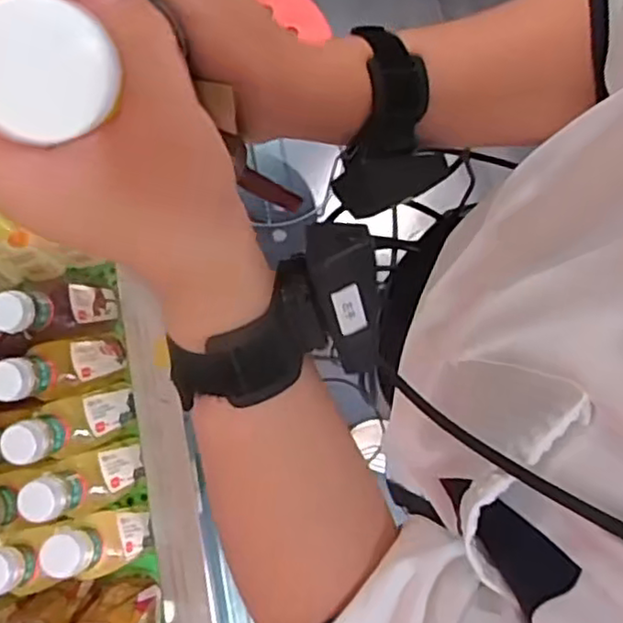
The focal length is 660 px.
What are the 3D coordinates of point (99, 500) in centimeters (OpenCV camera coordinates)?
(-23.4, 20.9, 73.6)

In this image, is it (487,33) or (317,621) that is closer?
(317,621)

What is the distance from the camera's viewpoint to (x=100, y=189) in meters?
0.21

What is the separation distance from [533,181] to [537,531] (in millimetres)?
189

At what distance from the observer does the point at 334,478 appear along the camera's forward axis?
0.35 m

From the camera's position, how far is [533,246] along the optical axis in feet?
1.19

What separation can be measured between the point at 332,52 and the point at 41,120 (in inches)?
8.09

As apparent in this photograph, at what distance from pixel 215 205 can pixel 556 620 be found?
189 millimetres

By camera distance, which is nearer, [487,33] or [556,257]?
[556,257]

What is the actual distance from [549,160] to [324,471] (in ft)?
0.68

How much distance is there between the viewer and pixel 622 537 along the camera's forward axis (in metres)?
0.22

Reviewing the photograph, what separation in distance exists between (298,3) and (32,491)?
1.01 meters

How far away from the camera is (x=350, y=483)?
34.7cm

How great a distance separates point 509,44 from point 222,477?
297 mm

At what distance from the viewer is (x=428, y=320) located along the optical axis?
443 millimetres

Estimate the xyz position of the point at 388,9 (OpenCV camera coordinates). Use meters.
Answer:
(0.222, -0.869, 1.868)

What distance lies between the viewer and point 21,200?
0.21m

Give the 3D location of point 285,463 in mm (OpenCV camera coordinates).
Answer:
(-14, 81, 353)

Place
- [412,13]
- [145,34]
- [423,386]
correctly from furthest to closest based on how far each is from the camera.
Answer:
[412,13] > [423,386] > [145,34]

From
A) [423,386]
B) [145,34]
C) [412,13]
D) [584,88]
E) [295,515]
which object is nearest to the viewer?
[145,34]

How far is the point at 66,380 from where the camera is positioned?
0.73 meters

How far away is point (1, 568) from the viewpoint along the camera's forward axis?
0.63 metres

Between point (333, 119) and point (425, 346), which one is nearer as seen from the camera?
point (333, 119)
